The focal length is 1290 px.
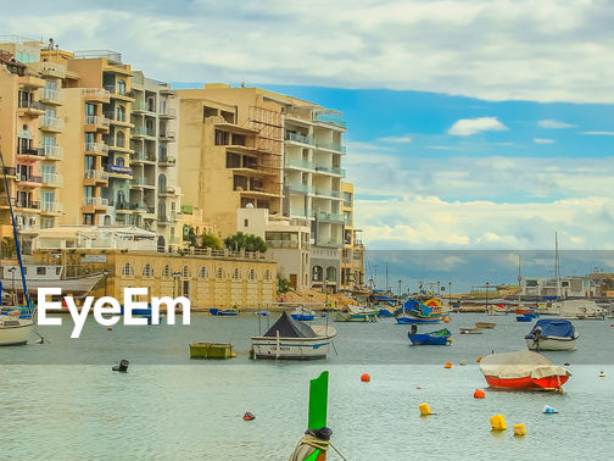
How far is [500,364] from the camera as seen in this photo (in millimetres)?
55630

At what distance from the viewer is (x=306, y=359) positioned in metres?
70.2

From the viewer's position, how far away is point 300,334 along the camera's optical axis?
231ft

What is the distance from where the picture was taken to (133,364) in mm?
65309

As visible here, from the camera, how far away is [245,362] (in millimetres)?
67256

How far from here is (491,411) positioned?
46.7 metres

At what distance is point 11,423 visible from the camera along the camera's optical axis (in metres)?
39.1

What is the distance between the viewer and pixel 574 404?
50.4 meters

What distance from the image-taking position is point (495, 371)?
54.8 metres

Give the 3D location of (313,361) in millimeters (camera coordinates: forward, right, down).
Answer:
(70082, 353, 7164)
